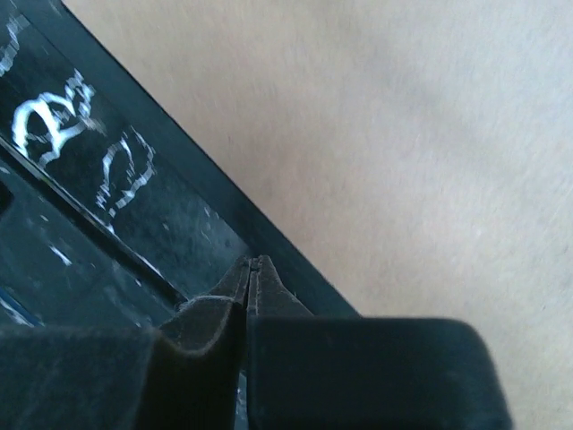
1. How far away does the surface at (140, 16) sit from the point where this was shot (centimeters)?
approximately 16.0 centimeters
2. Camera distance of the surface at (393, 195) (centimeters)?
approximately 16.6 centimeters
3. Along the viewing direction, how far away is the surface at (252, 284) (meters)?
approximately 0.111 meters
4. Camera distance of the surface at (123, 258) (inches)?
approximately 7.7 inches
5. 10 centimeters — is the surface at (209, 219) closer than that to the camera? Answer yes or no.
no
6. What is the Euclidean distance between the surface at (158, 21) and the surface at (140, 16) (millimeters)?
approximately 8 millimeters
